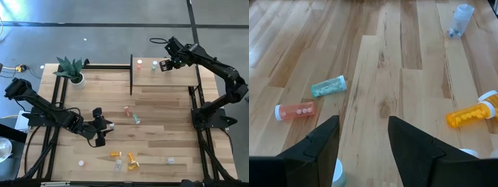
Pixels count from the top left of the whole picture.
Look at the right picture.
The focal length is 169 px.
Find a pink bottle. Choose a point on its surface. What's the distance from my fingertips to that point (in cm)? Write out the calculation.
Where the fingertips would meet: pixel (367, 124), depth ≈ 11.0 cm
Pink bottle: pixel (295, 111), depth ≈ 28.3 cm
Forward = object depth − fingertip depth = 28.3 − 11.0 = 17.3 cm
Right of the fingertips ≈ -10.5 cm
Down from the fingertips ≈ 0.9 cm
Total distance = √(forward² + right² + down²) = √(17.3² + (-10.5)² + 0.9²) = 20.3 cm
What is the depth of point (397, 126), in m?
0.090
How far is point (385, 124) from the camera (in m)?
0.268
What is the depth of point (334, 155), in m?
0.086
